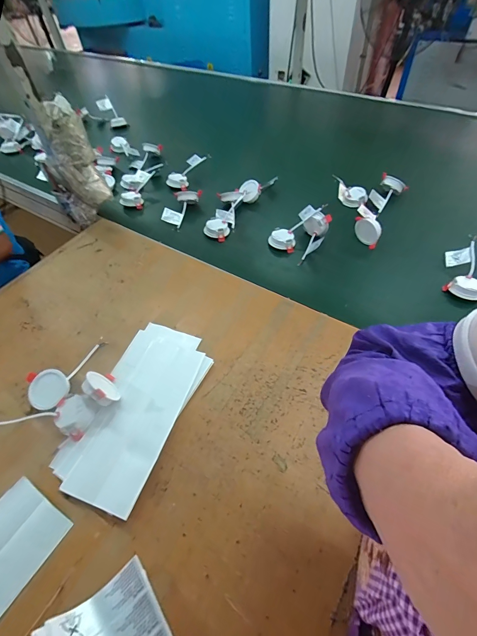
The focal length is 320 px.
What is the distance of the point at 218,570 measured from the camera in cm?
44.3

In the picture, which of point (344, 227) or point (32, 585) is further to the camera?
point (344, 227)

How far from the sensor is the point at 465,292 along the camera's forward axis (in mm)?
730

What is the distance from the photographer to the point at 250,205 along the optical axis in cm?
101.0

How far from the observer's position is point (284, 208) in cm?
106.4

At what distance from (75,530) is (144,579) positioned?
0.134 meters

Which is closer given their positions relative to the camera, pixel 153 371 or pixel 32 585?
pixel 32 585

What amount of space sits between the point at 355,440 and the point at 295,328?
51.9 centimetres

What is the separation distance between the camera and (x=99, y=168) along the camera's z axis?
1.143 m

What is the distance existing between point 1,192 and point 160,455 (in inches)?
49.36

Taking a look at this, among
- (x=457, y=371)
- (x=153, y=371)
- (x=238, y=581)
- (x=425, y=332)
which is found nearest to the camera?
(x=457, y=371)

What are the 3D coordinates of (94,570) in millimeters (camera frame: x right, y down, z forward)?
(-199, 350, 447)

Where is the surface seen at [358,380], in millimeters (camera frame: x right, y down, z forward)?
(72, 38, 193)

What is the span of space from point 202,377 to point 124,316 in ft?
0.839

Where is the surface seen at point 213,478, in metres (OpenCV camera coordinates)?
(-0.040, 0.257, 0.516)

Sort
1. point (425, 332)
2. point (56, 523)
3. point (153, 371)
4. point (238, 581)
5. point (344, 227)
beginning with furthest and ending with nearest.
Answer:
point (344, 227)
point (153, 371)
point (56, 523)
point (238, 581)
point (425, 332)

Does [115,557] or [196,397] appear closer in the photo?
[115,557]

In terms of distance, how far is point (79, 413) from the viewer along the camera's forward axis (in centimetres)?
56.0

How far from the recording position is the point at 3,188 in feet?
3.923

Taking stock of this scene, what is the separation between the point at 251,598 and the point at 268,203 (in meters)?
0.976

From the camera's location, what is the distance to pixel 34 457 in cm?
55.0

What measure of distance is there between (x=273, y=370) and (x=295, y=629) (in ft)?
1.191

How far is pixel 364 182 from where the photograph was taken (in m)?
2.051
